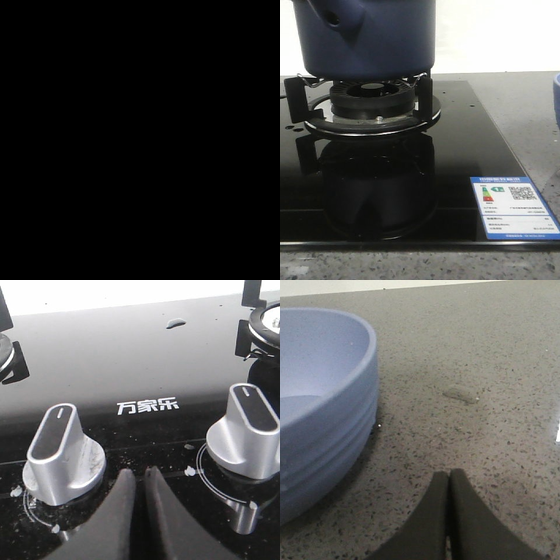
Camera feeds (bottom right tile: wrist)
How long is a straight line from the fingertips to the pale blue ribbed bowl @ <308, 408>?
Around 6.2 cm, I'd say.
